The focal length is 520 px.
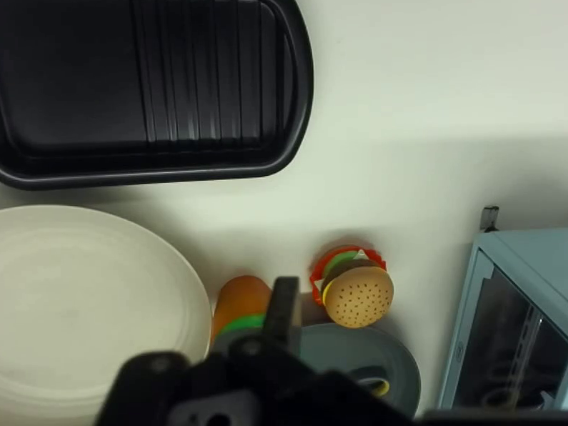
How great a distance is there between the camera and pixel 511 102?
48.3cm

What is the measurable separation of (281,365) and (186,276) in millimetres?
389

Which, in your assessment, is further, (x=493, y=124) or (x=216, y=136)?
(x=493, y=124)

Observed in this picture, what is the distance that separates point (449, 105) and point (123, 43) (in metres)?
0.28

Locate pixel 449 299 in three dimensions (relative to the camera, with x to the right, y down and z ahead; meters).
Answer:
(0.187, 0.098, 0.578)

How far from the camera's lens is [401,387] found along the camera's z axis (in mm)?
601

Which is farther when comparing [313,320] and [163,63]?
[313,320]

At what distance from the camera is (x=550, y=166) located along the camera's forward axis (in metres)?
0.52

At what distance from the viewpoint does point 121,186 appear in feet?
1.50

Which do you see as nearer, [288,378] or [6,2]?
[288,378]

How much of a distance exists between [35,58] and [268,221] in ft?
0.73

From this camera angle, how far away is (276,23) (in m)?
0.41

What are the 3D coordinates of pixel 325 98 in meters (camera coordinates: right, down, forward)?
(0.036, -0.098, 0.451)

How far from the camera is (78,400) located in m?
0.54

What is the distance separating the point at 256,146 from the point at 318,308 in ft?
0.63

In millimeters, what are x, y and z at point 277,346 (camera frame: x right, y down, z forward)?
(-1, 30, 117)

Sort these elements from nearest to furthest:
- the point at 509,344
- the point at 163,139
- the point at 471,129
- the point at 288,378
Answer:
the point at 288,378, the point at 163,139, the point at 471,129, the point at 509,344

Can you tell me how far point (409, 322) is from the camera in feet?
1.91

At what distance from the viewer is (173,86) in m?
0.43

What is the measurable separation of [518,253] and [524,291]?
0.159 ft

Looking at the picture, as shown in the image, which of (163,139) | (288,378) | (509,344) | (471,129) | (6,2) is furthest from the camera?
(509,344)

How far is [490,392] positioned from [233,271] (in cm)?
32.5

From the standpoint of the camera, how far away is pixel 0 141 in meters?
0.42
